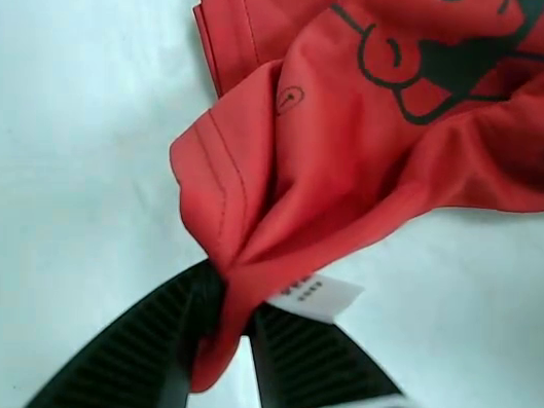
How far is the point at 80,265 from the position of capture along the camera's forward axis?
0.752 feet

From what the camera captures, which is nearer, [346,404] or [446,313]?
[346,404]

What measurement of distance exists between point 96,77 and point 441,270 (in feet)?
0.596

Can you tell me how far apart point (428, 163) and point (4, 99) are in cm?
20.2

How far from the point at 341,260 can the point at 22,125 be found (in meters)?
0.170

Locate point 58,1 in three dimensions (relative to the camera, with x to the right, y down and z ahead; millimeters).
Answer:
(-102, -97, 219)

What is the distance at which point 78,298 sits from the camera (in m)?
0.231

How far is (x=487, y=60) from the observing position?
0.185 metres

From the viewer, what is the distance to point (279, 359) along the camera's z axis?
0.314 ft

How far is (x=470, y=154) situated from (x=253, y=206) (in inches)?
3.70

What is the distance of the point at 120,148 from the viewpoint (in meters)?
0.221

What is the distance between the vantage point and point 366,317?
8.33 inches

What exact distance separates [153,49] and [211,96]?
35mm

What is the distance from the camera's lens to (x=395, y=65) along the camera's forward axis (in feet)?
0.618

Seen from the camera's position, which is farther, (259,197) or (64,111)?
(64,111)

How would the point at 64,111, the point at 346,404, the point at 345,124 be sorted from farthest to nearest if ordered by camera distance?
the point at 64,111, the point at 345,124, the point at 346,404

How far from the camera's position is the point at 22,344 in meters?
0.238

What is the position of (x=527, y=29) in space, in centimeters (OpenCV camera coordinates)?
(9.5, -6.5, 17.8)

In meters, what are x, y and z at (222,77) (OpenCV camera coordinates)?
(-0.021, -0.055, 0.200)

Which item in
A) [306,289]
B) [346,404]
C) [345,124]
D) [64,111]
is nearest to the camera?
[346,404]

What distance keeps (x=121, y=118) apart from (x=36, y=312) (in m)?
0.110

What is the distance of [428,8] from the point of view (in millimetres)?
180
